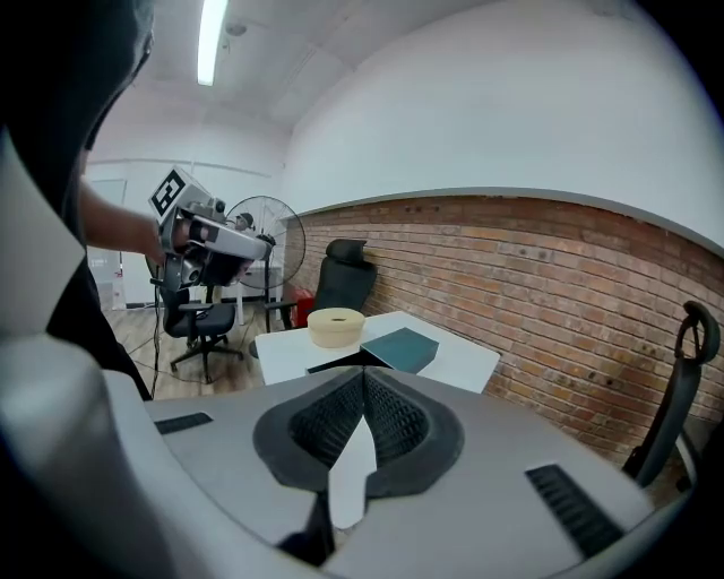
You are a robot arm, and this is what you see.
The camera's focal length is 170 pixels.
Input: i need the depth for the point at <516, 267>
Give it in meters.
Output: The depth is 0.604 m.
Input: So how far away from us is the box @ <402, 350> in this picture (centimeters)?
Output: The camera is 50.4 cm from the box @ <402, 350>.
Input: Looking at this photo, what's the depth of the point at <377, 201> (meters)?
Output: Maybe 1.162 m.
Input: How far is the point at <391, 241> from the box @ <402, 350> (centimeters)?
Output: The distance is about 79.7 cm.
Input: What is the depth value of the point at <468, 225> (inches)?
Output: 29.6 in from the camera.
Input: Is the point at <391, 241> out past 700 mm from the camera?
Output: Yes
